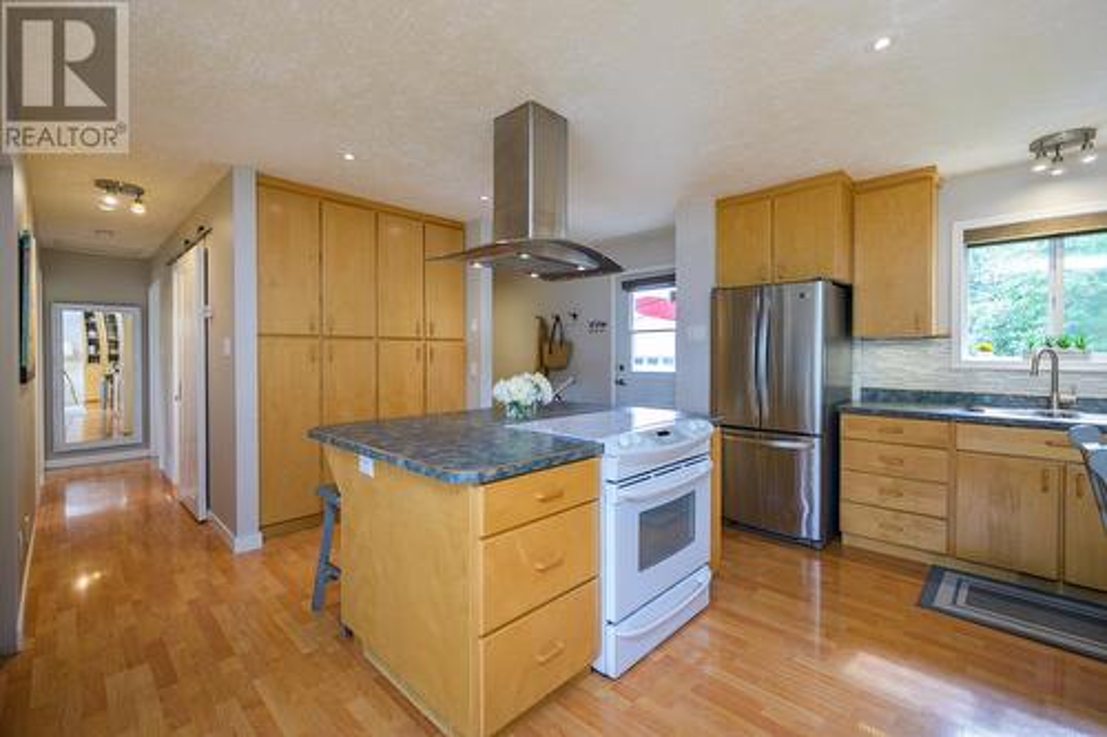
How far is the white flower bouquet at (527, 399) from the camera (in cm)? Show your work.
Endpoints: (492, 395), (555, 395)
Physical span ≈ 31.1 cm
Span in the image = 555 − 492 = 63 px
Focal length ≈ 500 px
Depth = focal length × physical span ÷ span in the image = 500 × 31.1 ÷ 63 = 246.8 cm
